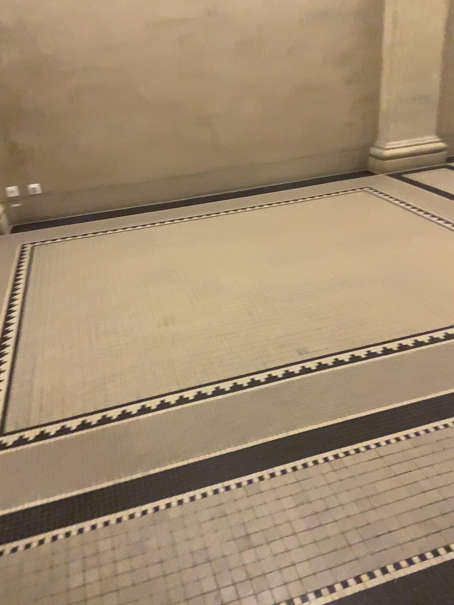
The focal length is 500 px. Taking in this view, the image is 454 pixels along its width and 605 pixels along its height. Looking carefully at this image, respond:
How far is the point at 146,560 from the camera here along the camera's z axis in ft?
4.75

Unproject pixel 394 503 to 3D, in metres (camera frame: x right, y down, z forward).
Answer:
(0.52, 0.64, 1.55)

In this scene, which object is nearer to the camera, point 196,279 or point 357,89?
point 196,279

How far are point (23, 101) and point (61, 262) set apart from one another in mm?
1525

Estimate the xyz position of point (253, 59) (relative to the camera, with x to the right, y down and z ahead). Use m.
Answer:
(0.24, -2.11, 4.45)

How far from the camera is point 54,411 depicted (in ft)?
6.84

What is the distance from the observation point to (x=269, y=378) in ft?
7.14

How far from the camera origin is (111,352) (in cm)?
246

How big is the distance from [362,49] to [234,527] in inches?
182

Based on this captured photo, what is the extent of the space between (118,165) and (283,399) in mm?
3200

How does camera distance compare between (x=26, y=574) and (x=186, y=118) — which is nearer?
(x=26, y=574)

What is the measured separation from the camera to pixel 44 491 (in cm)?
170

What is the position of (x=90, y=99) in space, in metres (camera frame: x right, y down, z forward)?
(-1.15, -1.66, 4.23)

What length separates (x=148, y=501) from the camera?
1.63m

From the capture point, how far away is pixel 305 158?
4.98 metres

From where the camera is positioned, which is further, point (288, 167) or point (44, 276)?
point (288, 167)

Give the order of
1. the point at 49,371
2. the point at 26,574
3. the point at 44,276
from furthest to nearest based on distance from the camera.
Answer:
1. the point at 44,276
2. the point at 49,371
3. the point at 26,574

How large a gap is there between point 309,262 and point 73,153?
2.43 m

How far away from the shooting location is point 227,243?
365 cm

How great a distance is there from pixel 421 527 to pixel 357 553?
0.22 metres

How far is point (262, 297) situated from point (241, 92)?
8.29 feet

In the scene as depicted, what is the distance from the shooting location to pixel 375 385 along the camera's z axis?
2072 mm

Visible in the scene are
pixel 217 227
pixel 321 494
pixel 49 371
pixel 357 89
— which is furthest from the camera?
pixel 357 89
